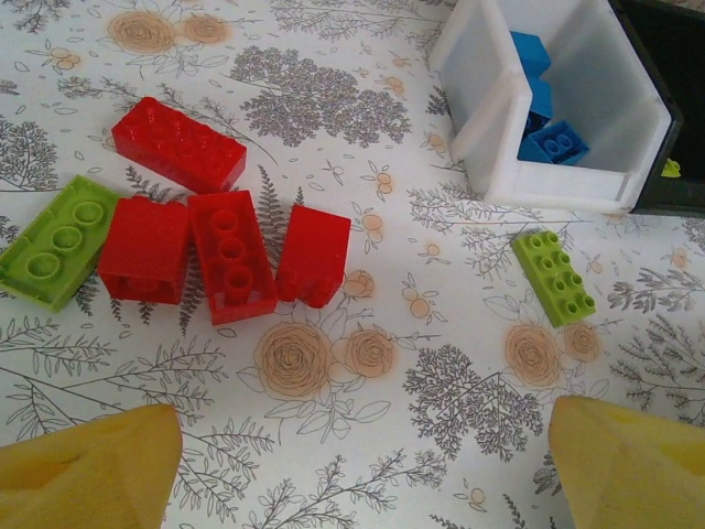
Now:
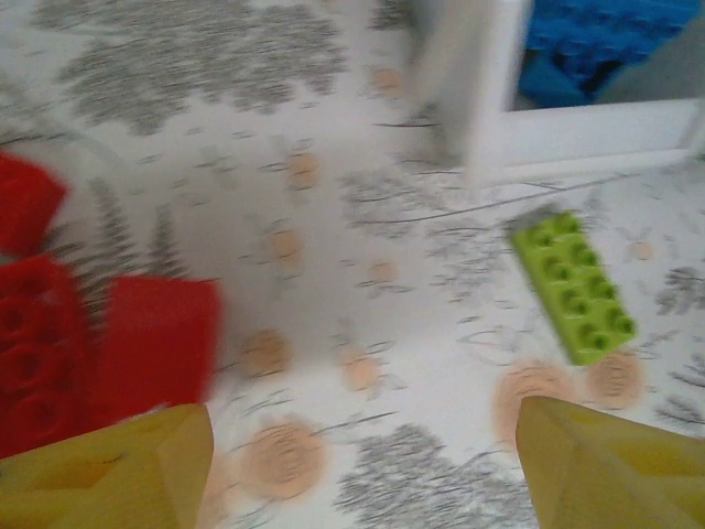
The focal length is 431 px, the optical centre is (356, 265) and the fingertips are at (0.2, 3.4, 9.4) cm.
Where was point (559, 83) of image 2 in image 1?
[542, 155]
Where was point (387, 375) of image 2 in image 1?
[435, 311]
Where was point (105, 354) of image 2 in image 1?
[286, 245]
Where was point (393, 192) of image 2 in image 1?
[440, 204]
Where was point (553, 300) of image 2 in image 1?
[542, 282]
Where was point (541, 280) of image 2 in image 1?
[534, 269]
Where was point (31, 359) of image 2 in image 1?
[234, 247]
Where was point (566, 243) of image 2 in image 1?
[551, 248]
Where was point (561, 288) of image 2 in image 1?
[547, 275]
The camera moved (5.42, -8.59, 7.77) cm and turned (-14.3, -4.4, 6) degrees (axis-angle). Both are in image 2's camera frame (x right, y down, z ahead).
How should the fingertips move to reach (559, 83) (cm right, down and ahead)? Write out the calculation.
In image 1: (542, 155)
Lens distortion: small
With the camera's turn undone = (542, 155) rotated by (14.3, 4.4, -6) degrees = (586, -2)
Parallax in y = -2 - 83 = -85 px
Pixels from centre = -2 - 265 = -267 px
Depth = (focal length * move down - pixels from centre * move ahead) / parallax = (431 * (-8.59) - (-267) * 7.77) / (-85) = (-3702.29 - (-2074.59)) / (-85) = -1627.7 / (-85) = 19.1 cm
Right of the camera: about 9.2 cm
Down from the camera: about -8.2 cm
From the fingertips = (right, down, depth) - fingertips = (9.2, -8.2, 19.1) - (0.2, 3.4, 9.4) = (9.0, -11.6, 9.7) cm
Would the fingertips close on that exact spot? no
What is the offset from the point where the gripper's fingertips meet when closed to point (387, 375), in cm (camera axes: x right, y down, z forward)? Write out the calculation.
In image 1: (435, 311)
Lens distortion: small
With the camera's turn undone = (435, 311) rotated by (14.3, 4.4, -6) degrees = (469, 192)
Parallax in y = 192 - 375 = -183 px
Pixels from centre = 192 - 265 = -73 px
Depth = (focal length * move down - pixels from centre * move ahead) / parallax = (431 * (-8.59) - (-73) * 7.77) / (-183) = (-3702.29 - (-567.21)) / (-183) = -3135.08 / (-183) = 17.1 cm
Right of the camera = (x - centre x) * depth / focal length = (387 - 356) * 17.1 / 431 = 1.2 cm
Down from the camera = (y - centre y) * depth / focal length = (375 - 265) * 17.1 / 431 = 4.4 cm
From the fingertips = (right, down, depth) - fingertips = (1.2, 4.4, 17.1) - (0.2, 3.4, 9.4) = (1.0, 1.0, 7.7) cm
Would the fingertips close on that exact spot? no
